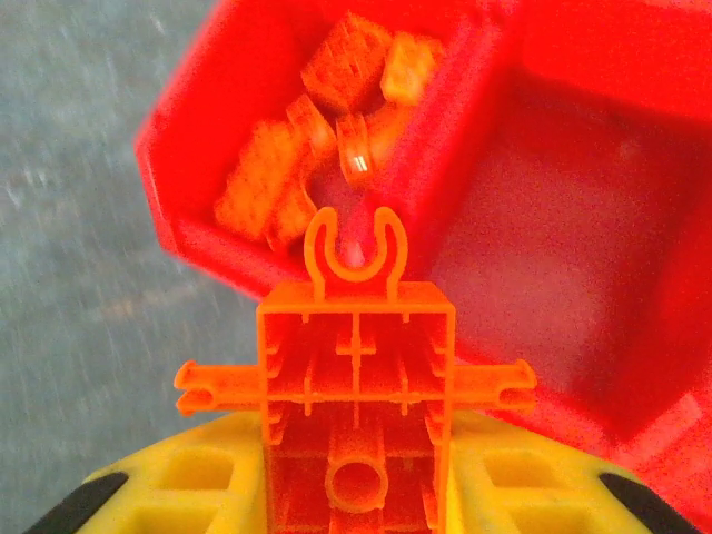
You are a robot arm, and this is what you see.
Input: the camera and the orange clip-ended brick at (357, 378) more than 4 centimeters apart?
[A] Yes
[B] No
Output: A
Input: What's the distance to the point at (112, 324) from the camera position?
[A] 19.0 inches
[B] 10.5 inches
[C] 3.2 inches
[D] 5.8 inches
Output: B
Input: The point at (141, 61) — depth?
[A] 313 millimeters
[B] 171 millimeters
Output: A
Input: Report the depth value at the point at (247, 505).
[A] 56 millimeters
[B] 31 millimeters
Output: A
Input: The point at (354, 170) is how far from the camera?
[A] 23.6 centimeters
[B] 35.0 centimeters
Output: A
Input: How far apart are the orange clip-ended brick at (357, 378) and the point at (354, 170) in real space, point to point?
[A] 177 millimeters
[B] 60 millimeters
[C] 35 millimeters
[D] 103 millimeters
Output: A
